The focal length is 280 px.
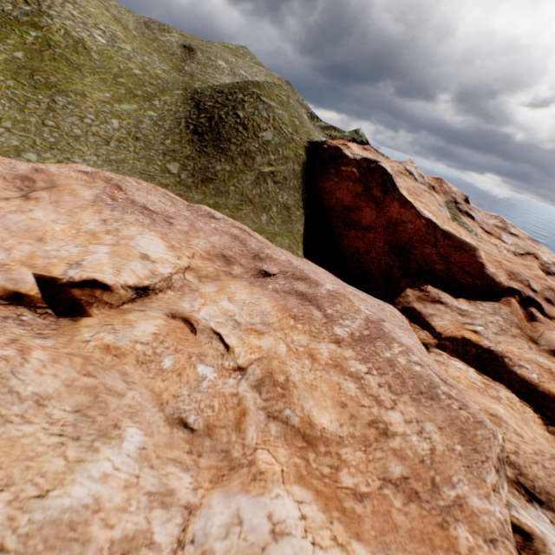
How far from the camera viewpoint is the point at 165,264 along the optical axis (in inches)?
627

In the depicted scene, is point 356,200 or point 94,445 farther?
point 356,200

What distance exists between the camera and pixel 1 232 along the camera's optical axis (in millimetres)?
14219

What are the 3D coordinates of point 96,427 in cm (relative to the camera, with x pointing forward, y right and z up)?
(923, -601, -500)

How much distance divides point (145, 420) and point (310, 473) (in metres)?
6.29

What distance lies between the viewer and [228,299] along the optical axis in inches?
630

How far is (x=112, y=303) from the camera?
13.3 m

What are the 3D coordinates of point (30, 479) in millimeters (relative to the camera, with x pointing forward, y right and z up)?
(7551, -6713, -5486)

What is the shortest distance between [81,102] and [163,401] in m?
30.5

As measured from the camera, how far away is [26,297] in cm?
1202

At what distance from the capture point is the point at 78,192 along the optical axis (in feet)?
61.1

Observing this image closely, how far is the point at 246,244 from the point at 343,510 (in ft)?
50.9

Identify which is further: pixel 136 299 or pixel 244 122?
pixel 244 122

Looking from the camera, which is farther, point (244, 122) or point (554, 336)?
point (244, 122)

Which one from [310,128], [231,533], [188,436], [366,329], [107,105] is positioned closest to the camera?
[231,533]

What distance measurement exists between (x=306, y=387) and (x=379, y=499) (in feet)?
14.9

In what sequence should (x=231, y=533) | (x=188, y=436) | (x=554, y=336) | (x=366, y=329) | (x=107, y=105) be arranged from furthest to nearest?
(x=107, y=105)
(x=554, y=336)
(x=366, y=329)
(x=188, y=436)
(x=231, y=533)

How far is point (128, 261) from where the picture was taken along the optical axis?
14.9 m

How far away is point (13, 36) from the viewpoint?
29.1 m

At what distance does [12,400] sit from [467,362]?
2569cm

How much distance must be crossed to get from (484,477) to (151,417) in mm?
12585

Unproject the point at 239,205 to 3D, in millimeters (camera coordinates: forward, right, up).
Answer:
(25828, -3511, 6740)

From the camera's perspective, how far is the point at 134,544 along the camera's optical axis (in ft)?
24.6
